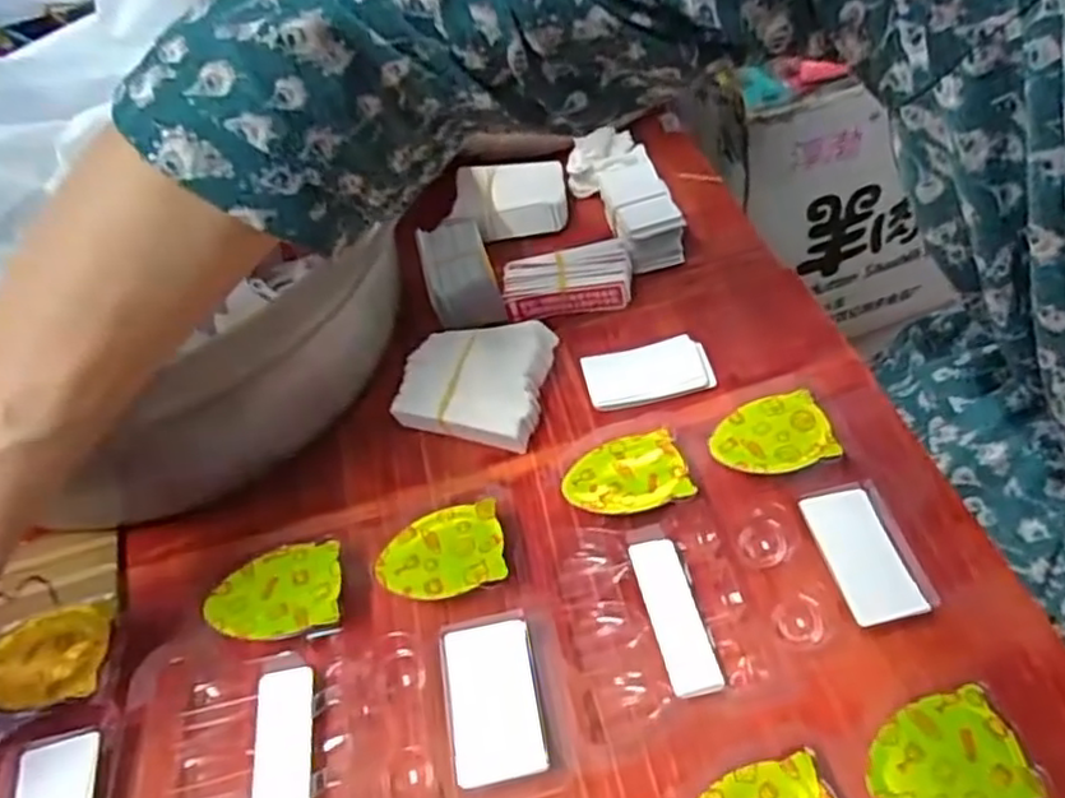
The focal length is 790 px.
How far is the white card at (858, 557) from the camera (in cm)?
30.6
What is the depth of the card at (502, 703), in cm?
28.2
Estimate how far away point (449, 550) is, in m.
0.316
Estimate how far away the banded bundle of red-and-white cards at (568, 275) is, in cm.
42.1
